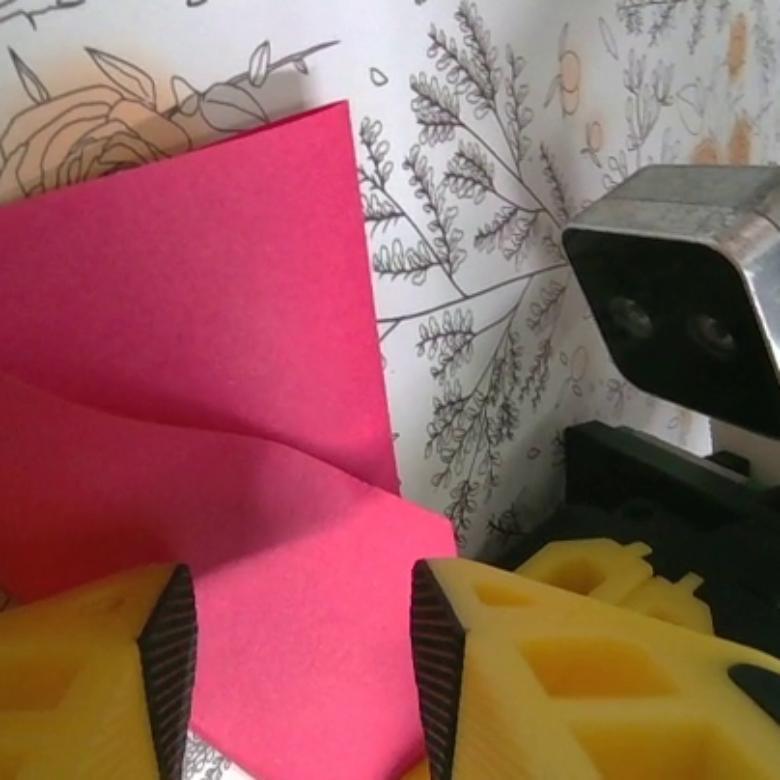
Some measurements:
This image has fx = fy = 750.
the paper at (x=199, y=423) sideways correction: Left by 1.3 centimetres.
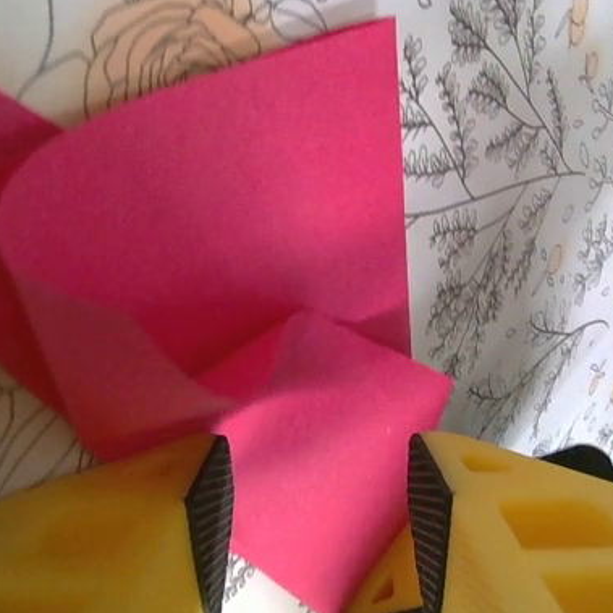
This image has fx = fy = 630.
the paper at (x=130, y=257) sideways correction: Left by 2.3 centimetres.
